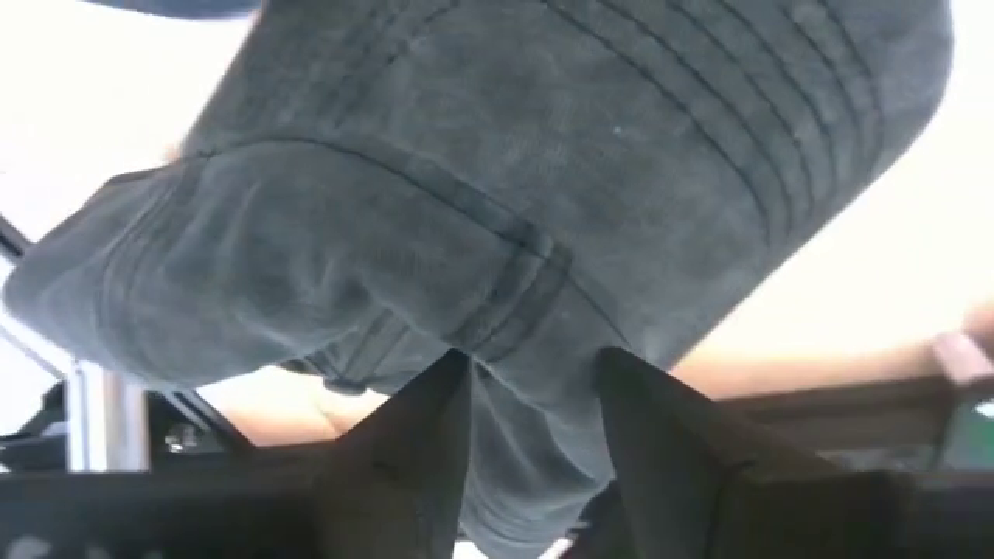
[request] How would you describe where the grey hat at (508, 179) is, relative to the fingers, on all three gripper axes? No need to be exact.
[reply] left by 1 cm, up by 4 cm, back by 1 cm
